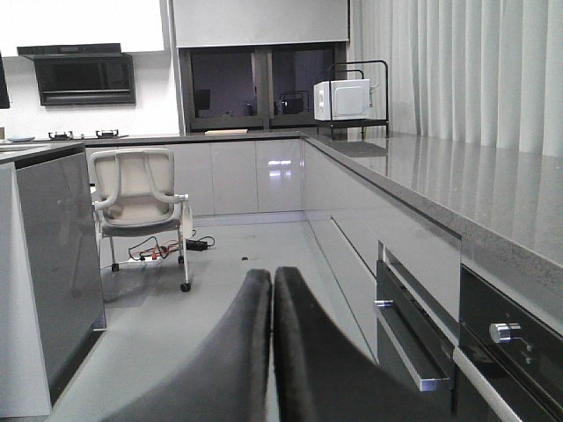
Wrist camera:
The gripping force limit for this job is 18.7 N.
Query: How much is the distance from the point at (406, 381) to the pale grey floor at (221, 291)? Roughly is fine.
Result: The distance is about 1.5 m.
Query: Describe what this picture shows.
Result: A kitchen-like room with long counters, a pale grey floor, a light-coloured chair on the left, a white box-shaped appliance on the far counter and dark gripper fingers at the bottom.
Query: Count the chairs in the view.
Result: One chair.
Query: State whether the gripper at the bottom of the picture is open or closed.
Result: It looks closed.
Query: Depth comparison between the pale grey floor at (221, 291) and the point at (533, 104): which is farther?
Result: The pale grey floor at (221, 291) is the more distant one.
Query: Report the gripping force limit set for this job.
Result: The gripping force limit is 18.7 N.
